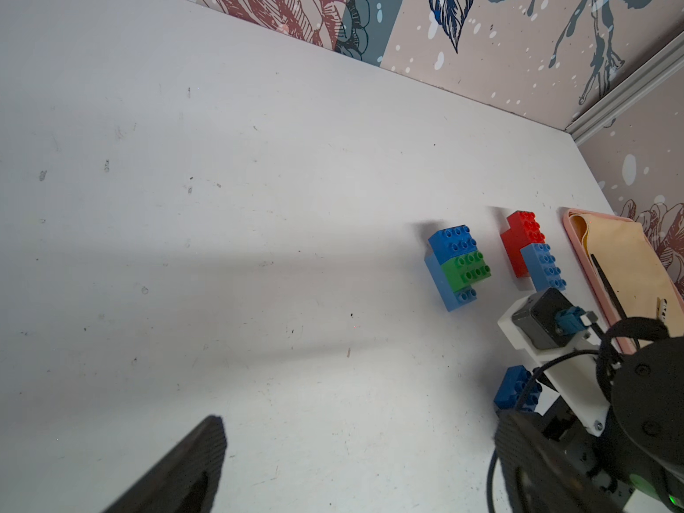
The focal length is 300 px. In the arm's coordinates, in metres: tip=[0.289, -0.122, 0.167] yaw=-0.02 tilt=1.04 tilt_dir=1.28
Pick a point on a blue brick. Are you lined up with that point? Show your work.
Blue brick: pixel (545, 273)
Spot straight below the gripper: (269, 432)
Gap right in the picture ≈ 0.317 m
Gap up in the picture ≈ 0.168 m
Picture right, in the arm's axes = (cos(yaw), sin(yaw)) = (cos(-0.02), sin(-0.02)) = (1.000, -0.020)
Picture up, in the arm's axes = (-sin(yaw), cos(yaw)) = (0.020, 1.000)
Move = gap right × picture right + gap up × picture up = 0.317 × (1.000, -0.020) + 0.168 × (0.020, 1.000) = (0.320, 0.162) m
New position = tip + move = (0.289, -0.122) + (0.320, 0.162) = (0.609, 0.040) m
Distance to move = √(0.320² + 0.162²) = 0.359 m
Lined up (within 0.02 m)? 0.359 ≥ 0.02, so no
